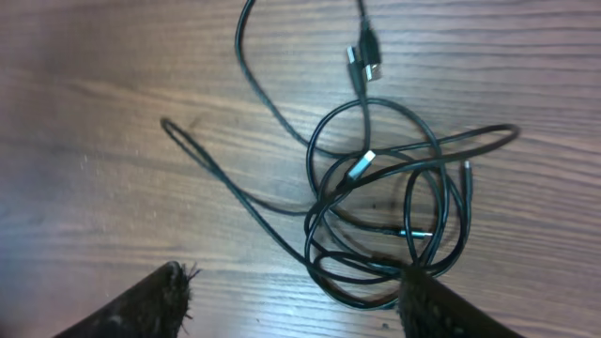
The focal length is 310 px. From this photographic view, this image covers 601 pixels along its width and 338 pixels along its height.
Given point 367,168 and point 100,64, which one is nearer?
point 367,168

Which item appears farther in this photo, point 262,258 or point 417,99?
point 262,258

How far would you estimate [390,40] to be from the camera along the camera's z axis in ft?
0.842

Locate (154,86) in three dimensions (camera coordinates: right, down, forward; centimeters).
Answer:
(-14.3, -8.1, 30.3)

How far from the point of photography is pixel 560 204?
0.254 meters

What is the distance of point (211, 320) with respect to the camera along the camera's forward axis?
0.339 meters

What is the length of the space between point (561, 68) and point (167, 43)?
1.116 feet

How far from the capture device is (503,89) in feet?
0.811

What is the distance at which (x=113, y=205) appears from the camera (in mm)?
336

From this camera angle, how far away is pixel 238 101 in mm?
290

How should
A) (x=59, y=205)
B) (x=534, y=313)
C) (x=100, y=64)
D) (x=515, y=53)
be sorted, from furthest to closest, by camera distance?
(x=59, y=205) > (x=100, y=64) > (x=534, y=313) > (x=515, y=53)

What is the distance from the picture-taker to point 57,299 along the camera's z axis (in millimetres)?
376

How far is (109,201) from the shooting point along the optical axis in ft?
1.105

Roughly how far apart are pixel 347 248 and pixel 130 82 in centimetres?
27.4

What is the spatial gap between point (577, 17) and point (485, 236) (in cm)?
18.5

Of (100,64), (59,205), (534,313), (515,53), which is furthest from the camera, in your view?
(59,205)

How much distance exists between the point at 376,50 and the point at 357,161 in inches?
3.83

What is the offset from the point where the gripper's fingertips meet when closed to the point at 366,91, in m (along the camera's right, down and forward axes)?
(0.061, -0.101, 0.173)

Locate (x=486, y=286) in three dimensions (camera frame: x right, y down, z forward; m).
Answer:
(0.173, 0.110, 0.277)

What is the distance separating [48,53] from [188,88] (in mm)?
164

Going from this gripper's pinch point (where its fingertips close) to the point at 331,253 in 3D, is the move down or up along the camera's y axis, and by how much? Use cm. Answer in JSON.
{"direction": "down", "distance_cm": 4.9}

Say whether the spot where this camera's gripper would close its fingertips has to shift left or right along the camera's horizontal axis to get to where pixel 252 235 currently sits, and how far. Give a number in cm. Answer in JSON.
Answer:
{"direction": "left", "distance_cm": 4.7}

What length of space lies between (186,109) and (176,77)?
32mm

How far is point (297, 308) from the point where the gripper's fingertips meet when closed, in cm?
24.9

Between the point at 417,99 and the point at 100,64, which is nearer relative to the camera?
the point at 417,99

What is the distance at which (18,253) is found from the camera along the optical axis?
0.374 m

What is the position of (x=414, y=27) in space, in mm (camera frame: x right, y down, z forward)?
(97, -116, 252)
